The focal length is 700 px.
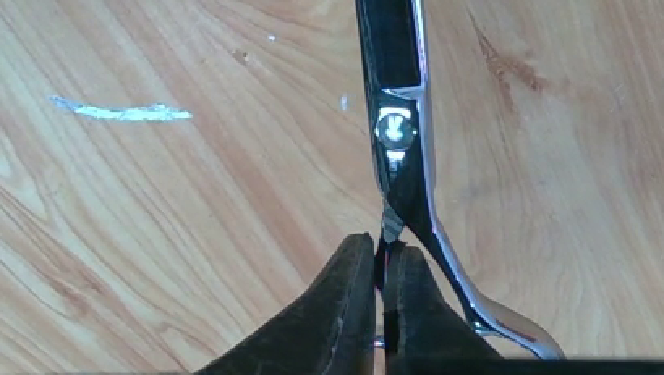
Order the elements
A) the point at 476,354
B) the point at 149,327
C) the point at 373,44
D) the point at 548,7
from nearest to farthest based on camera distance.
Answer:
the point at 476,354
the point at 373,44
the point at 548,7
the point at 149,327

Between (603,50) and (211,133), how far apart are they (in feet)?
0.343

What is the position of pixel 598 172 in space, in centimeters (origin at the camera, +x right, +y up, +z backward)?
(7.7, 0.4, -19.4)

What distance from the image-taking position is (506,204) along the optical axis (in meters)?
0.200

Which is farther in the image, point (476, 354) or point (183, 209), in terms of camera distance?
point (183, 209)

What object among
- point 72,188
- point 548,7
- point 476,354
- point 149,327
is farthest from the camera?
point 149,327

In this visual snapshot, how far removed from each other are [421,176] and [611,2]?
0.254 feet

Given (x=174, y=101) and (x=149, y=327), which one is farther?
(x=149, y=327)

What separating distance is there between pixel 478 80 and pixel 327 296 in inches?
3.56

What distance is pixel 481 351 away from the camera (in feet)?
0.277

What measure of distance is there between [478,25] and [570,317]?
0.110 metres

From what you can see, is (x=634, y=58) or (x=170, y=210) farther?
(x=170, y=210)

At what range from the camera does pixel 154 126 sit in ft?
0.607

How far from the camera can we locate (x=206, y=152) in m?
0.189

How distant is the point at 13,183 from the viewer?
0.637 ft

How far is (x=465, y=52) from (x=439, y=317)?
0.307ft

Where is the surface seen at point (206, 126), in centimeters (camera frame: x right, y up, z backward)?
(-3.2, 1.6, -18.5)

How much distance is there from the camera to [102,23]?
170 millimetres

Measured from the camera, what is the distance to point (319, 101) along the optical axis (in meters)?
0.181

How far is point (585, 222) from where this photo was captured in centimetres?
20.3

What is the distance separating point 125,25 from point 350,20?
53mm

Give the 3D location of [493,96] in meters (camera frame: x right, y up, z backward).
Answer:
(0.043, 0.024, -0.180)

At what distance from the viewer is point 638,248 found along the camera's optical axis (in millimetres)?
209
